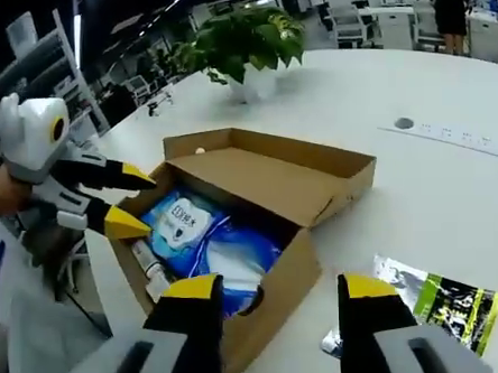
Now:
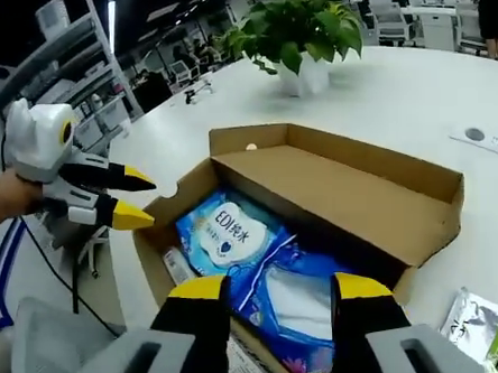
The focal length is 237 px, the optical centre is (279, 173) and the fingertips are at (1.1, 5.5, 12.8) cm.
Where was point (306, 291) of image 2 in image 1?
[239, 259]
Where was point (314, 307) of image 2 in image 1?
[245, 271]
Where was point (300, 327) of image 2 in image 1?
[232, 286]
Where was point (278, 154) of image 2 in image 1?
[223, 155]
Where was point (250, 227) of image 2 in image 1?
[197, 215]
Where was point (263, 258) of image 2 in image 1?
[204, 236]
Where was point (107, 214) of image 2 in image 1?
[98, 221]
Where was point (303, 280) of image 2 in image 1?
[234, 250]
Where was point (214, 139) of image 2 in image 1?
[168, 146]
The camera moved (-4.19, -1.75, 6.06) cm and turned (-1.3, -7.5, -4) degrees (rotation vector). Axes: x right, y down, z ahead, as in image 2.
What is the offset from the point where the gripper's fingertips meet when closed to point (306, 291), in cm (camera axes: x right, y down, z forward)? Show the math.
Match in image 1: (239, 259)
Lens distortion: too large to triangulate
Estimated depth ≈ 18.2 cm
Right of the camera ≈ 2.3 cm
Down from the camera ≈ 10.1 cm
From the fingertips = (right, down, depth) − fingertips = (2.3, 10.1, 18.2) − (1.1, 5.5, 12.8) = (1.2, 4.6, 5.4) cm
Is that point where the fingertips would close? no
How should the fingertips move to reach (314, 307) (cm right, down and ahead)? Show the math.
Match in image 1: (245, 271)
Lens distortion: too large to triangulate
Estimated depth ≈ 17.2 cm
Right of the camera ≈ 2.9 cm
Down from the camera ≈ 11.2 cm
From the fingertips = (right, down, depth) − fingertips = (2.9, 11.2, 17.2) − (1.1, 5.5, 12.8) = (1.8, 5.7, 4.4) cm
Is that point where the fingertips would close? no
